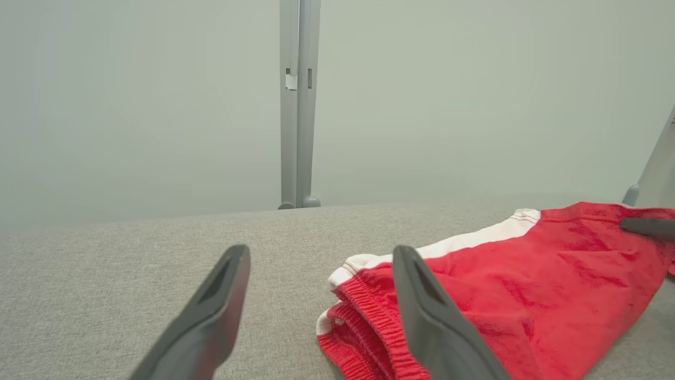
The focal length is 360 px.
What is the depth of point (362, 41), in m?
0.667
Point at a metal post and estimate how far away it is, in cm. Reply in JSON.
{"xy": [290, 94], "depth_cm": 67.9}
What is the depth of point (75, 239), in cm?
36.9
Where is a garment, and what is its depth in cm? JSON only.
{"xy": [538, 294], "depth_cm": 28.8}
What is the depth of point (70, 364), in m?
0.230
